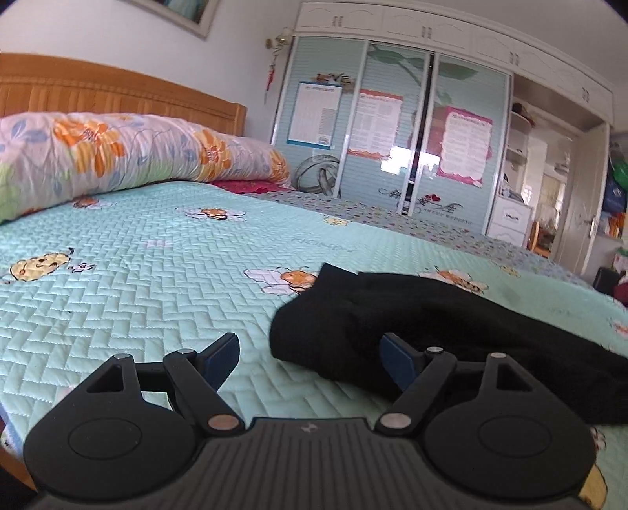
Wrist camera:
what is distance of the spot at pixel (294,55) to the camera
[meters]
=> roughly 2.285 meters
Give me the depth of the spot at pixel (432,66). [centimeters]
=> roughly 195.6 centimeters
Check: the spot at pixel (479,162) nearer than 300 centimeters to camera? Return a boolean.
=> true
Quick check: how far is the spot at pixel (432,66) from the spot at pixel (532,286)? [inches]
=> roughly 90.7 inches
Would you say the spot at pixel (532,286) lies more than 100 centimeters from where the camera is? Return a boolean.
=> false
